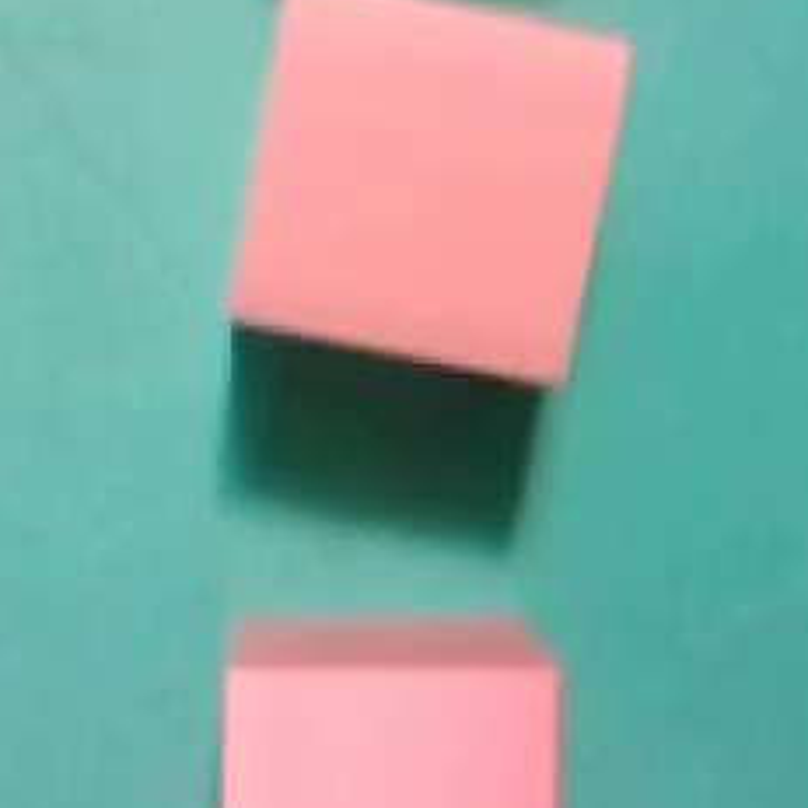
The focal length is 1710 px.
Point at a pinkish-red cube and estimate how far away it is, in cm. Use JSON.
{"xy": [438, 134], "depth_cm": 14.2}
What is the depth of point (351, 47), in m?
0.140
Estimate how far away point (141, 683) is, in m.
0.173
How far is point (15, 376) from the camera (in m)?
0.170
